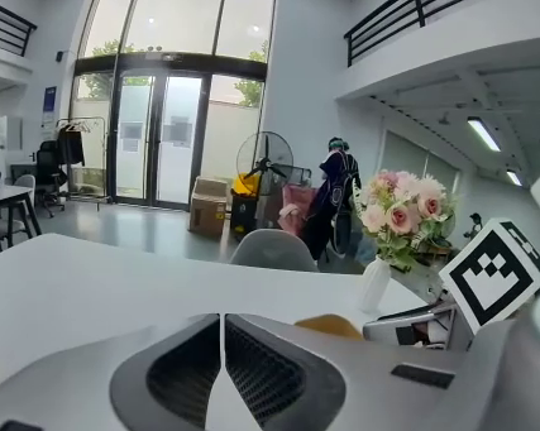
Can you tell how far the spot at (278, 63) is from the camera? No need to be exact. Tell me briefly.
The z-distance from the camera to the spot at (278, 63) is 108 inches.
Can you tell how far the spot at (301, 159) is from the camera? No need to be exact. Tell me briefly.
The z-distance from the camera to the spot at (301, 159) is 128 inches.
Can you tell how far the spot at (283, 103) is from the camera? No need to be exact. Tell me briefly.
The z-distance from the camera to the spot at (283, 103) is 116 inches.
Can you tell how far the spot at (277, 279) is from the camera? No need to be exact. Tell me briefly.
The z-distance from the camera to the spot at (277, 279) is 19 inches.
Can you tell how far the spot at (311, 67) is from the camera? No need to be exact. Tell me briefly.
The z-distance from the camera to the spot at (311, 67) is 113 inches.
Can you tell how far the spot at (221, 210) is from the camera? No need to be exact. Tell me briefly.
The z-distance from the camera to the spot at (221, 210) is 100 inches.
